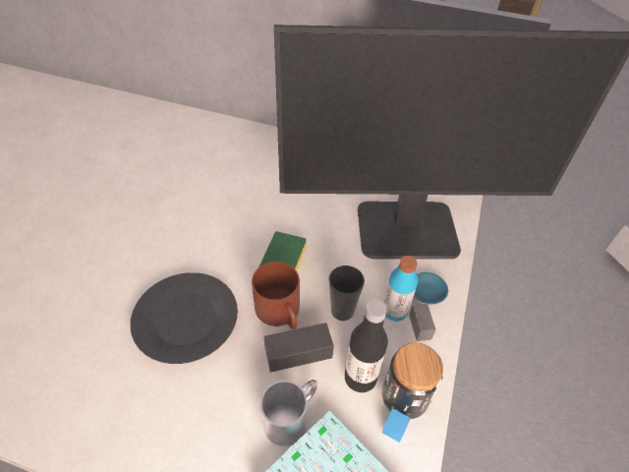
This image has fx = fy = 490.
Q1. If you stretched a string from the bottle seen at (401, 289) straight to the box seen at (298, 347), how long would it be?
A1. 21.2 cm.

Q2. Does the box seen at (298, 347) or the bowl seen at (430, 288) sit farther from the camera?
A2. The bowl.

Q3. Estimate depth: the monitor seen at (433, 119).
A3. 88.3 cm.

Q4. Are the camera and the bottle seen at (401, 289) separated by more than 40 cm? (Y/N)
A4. Y.

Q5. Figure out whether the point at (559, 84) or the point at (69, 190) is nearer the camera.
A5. The point at (559, 84).

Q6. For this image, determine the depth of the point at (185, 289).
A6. 98.9 cm.

